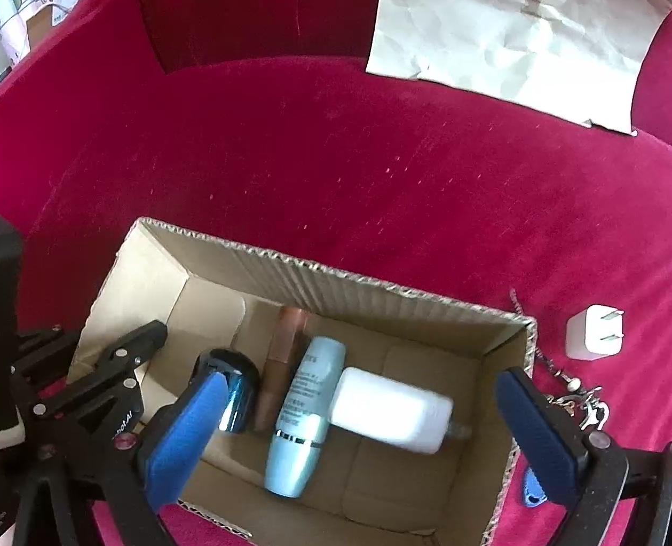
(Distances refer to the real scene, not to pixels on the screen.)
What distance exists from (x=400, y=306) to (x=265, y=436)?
106 mm

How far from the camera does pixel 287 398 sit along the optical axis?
0.155 metres

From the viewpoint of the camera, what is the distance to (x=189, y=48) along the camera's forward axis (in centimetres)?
37.9

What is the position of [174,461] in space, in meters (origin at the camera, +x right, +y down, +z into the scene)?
(-0.045, 0.050, 0.070)

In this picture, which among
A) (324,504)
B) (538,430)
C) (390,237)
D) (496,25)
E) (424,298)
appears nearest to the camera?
(538,430)

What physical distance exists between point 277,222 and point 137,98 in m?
0.358

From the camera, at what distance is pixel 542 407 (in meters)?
0.074

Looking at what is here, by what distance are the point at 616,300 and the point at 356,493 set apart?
0.690 ft

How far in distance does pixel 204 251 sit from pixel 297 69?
268 mm

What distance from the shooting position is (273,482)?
0.135 metres

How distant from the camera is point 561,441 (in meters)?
0.060

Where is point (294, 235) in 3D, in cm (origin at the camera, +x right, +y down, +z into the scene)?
(-2.8, -2.5, 21.9)

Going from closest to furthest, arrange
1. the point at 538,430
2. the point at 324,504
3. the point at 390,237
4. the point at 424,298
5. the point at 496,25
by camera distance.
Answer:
the point at 538,430 → the point at 424,298 → the point at 324,504 → the point at 390,237 → the point at 496,25

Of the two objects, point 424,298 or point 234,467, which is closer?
point 424,298

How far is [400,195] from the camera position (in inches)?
8.73

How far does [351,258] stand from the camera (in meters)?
0.206

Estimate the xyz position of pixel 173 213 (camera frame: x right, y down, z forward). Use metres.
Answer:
(-0.135, -0.049, 0.245)

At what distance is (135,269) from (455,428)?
199 millimetres

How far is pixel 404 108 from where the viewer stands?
0.262 metres

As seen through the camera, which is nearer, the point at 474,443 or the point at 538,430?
the point at 538,430

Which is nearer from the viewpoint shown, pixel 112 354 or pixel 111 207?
pixel 112 354

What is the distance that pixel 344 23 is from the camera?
302 millimetres

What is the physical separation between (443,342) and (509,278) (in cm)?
6.6
